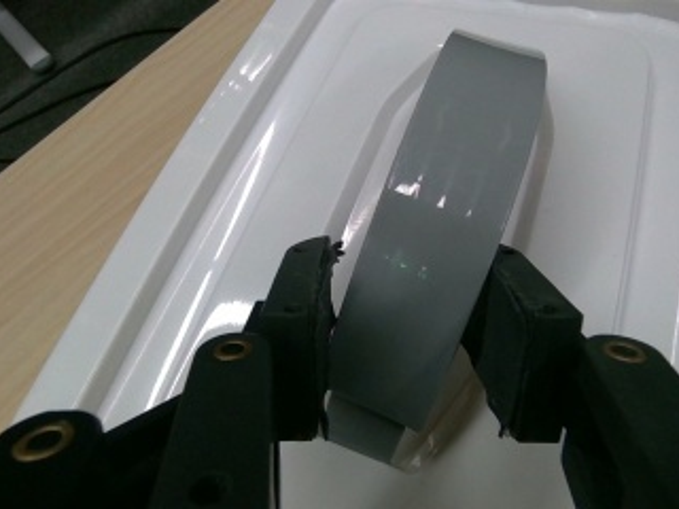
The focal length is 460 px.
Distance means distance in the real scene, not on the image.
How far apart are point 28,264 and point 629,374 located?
354mm

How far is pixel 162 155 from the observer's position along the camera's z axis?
33.8 centimetres

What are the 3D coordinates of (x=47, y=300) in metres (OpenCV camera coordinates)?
(-0.185, 0.029, 0.300)

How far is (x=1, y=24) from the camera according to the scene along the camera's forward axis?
1539 millimetres

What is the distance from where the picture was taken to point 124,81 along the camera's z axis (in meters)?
0.382

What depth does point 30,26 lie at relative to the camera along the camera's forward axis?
1590 mm

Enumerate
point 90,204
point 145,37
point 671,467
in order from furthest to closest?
point 145,37, point 90,204, point 671,467

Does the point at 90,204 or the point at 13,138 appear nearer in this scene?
the point at 90,204

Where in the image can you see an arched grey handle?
(463, 160)

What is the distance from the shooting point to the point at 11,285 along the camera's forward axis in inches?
12.23

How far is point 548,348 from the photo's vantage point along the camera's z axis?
7.5 centimetres

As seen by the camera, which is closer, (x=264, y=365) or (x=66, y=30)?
(x=264, y=365)

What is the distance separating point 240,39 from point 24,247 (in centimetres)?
22.5

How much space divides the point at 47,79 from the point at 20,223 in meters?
1.399

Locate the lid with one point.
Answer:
[654, 160]

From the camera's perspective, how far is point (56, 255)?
315 mm

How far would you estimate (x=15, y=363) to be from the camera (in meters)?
0.283

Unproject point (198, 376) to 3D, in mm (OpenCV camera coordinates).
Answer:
(-20, 18, 67)
